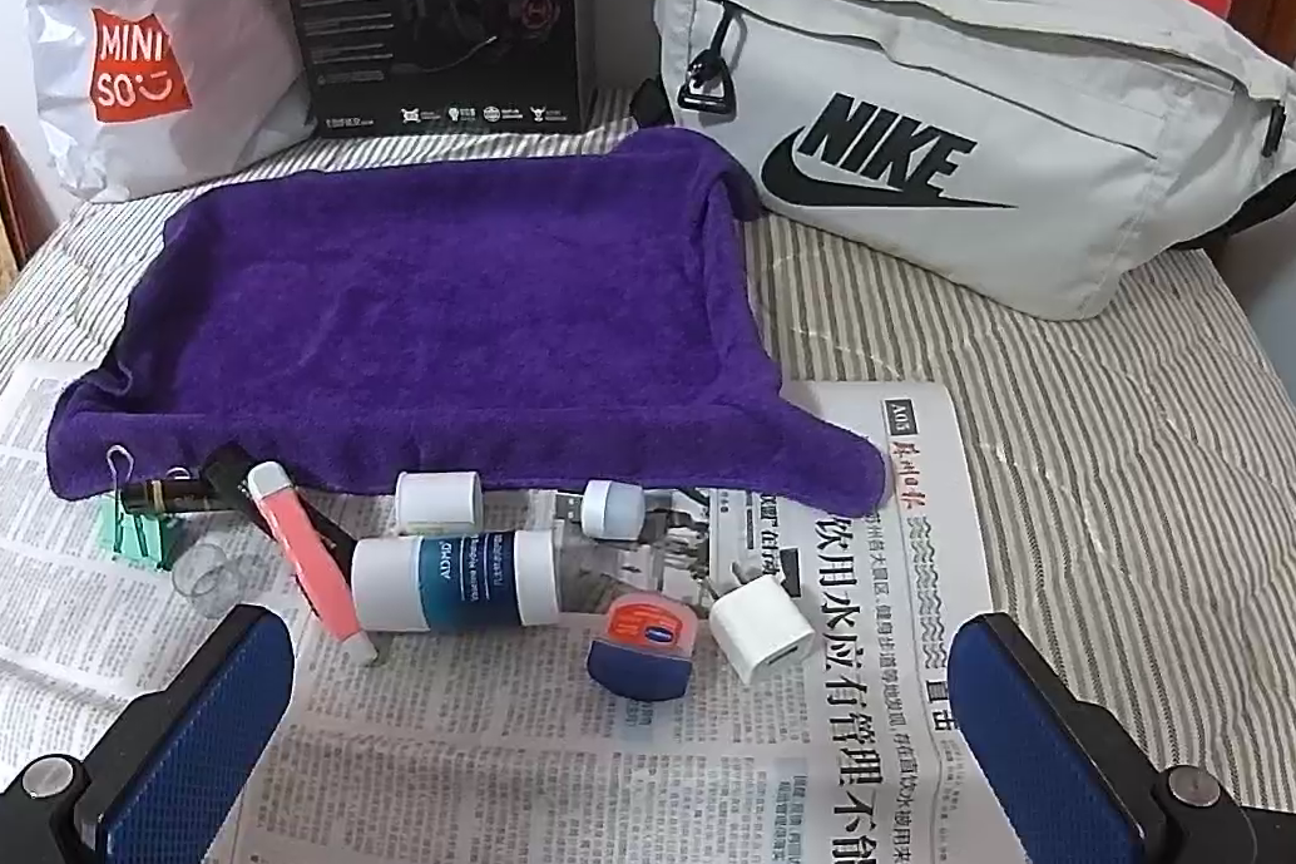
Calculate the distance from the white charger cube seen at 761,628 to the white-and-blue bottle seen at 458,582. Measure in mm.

approx. 107 millimetres

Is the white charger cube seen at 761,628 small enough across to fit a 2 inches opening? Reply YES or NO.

YES

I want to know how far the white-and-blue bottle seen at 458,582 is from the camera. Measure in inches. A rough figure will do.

approx. 10 inches

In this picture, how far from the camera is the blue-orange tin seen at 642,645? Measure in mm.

approx. 258 millimetres

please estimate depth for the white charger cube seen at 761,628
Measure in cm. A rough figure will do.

approx. 26 centimetres

